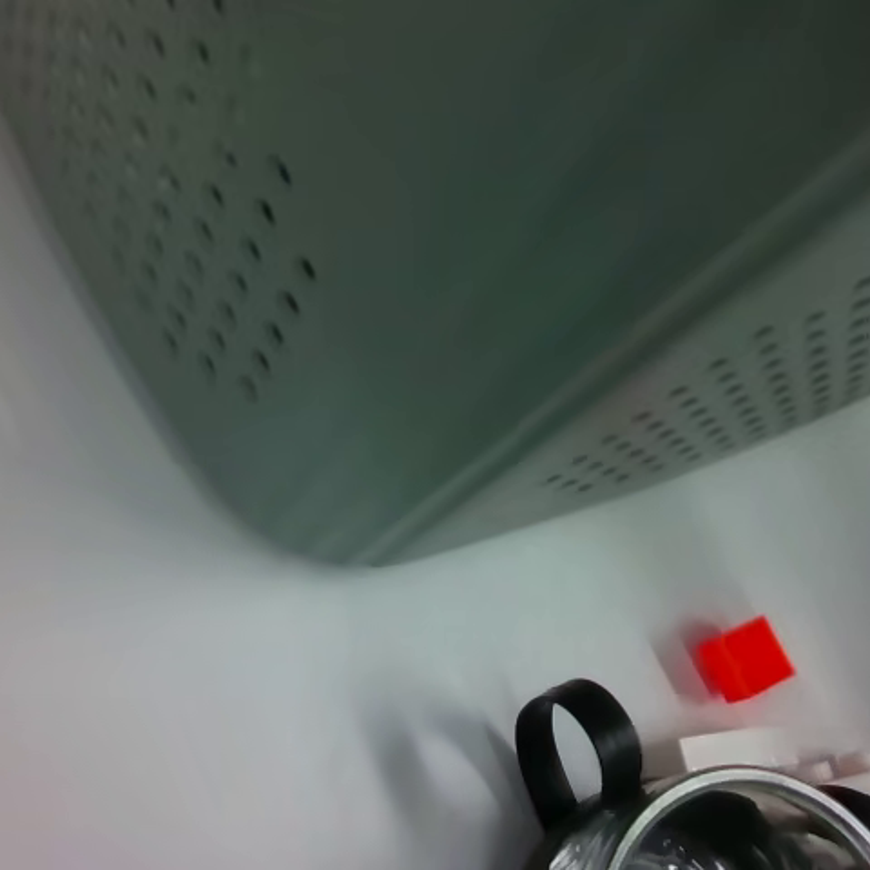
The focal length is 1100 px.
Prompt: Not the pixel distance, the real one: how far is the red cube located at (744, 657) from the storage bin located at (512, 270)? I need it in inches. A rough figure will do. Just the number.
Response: 7

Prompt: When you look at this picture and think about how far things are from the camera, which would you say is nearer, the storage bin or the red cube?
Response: storage bin

